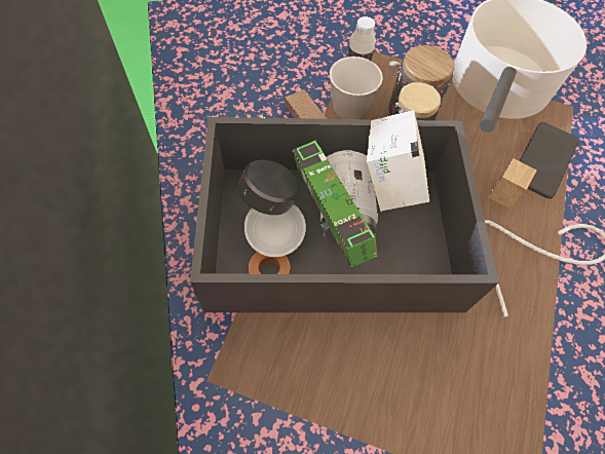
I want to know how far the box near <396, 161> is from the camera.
574 millimeters.
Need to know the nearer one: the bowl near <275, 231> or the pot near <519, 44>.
The bowl.
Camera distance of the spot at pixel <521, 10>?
875 millimeters.
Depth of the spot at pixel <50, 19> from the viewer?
663 millimeters.
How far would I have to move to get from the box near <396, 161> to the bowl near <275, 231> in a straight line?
221 millimeters.
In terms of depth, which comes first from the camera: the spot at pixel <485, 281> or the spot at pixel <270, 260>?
The spot at pixel <485, 281>.
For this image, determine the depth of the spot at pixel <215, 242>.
687 millimeters.
